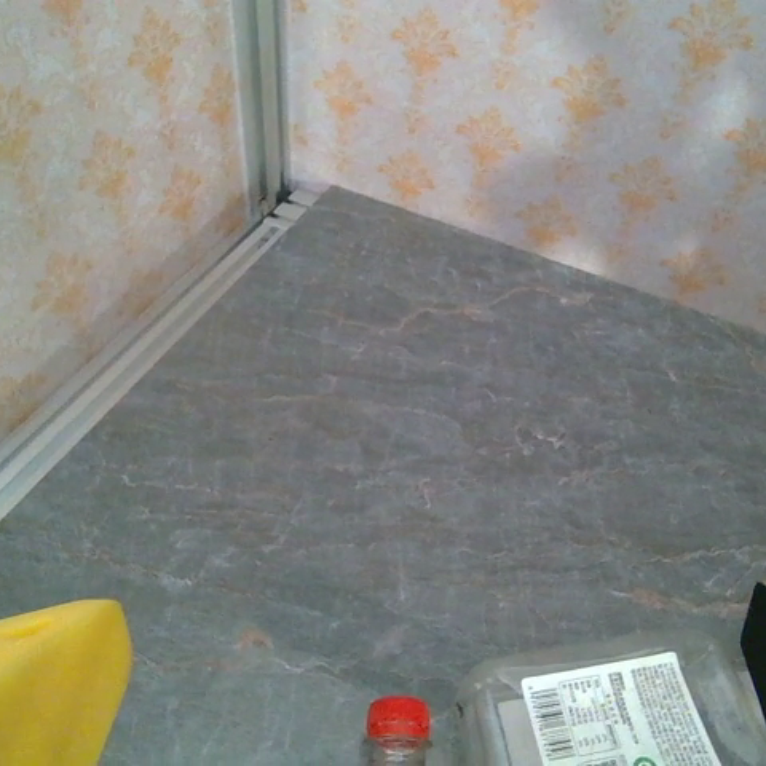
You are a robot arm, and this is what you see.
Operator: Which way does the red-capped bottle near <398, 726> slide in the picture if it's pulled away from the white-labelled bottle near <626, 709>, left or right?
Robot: left
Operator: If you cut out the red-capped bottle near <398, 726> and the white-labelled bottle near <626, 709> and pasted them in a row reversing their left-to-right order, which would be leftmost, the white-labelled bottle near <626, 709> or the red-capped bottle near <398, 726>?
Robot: the white-labelled bottle
